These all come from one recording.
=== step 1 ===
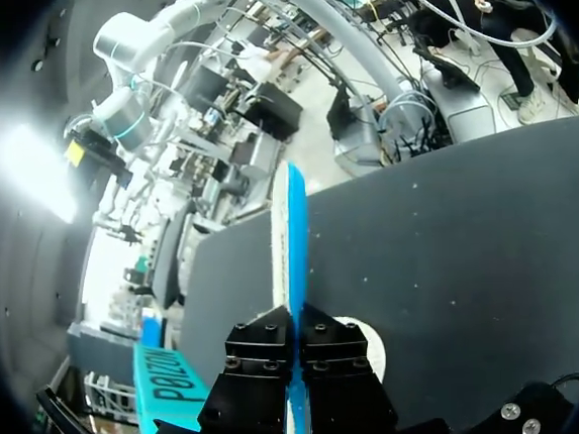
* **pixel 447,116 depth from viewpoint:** 580 mm.
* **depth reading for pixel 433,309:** 125 mm.
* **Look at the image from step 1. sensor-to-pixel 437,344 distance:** 109 mm.
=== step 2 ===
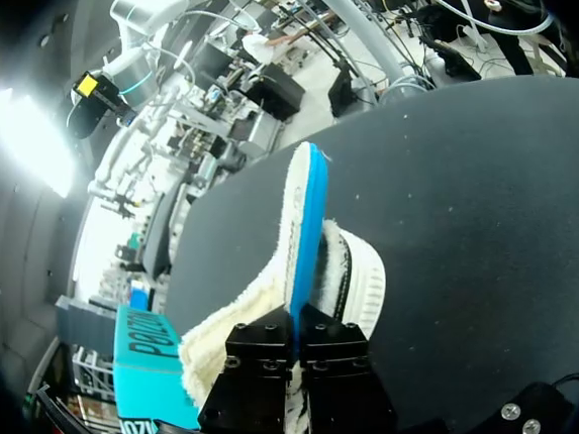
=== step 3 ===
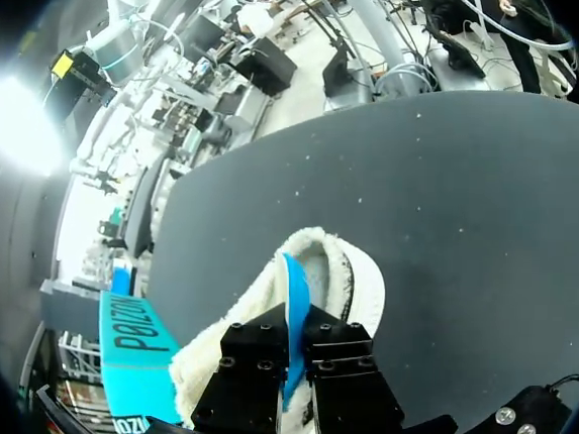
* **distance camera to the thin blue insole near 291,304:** 95 mm.
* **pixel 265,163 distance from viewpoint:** 282 mm.
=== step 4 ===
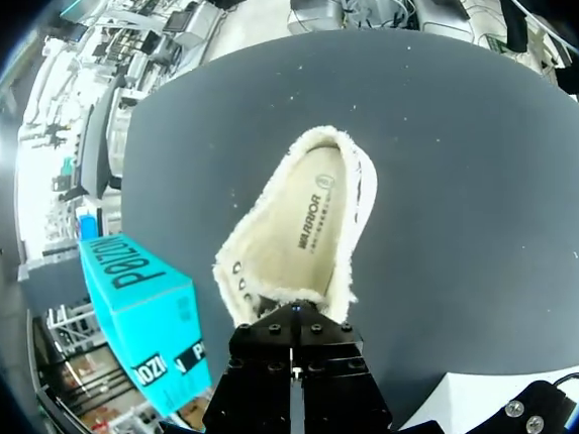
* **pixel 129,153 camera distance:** 455 mm.
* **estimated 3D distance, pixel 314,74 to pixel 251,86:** 89 mm.
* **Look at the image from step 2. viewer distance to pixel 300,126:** 1823 mm.
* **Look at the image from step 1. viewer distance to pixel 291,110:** 2041 mm.
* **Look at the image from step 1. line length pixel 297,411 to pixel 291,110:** 2309 mm.
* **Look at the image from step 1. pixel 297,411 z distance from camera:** 85 mm.
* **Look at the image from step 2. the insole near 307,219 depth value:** 96 mm.
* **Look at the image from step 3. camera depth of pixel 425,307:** 110 mm.
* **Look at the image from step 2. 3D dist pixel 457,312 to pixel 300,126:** 1942 mm.
